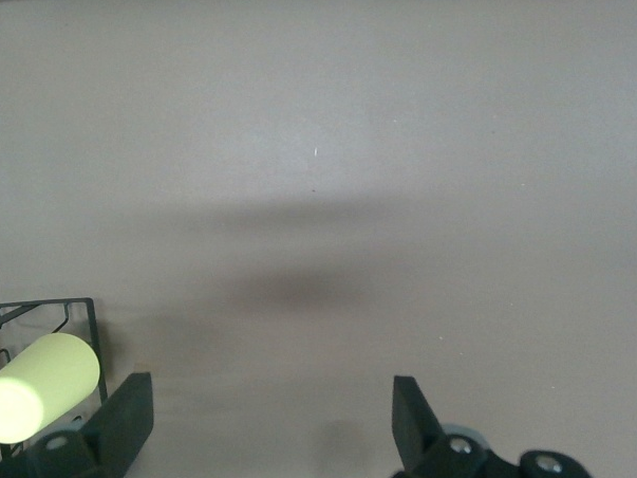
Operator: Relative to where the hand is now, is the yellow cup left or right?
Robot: left
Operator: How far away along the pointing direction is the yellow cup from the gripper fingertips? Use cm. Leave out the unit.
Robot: 18.4
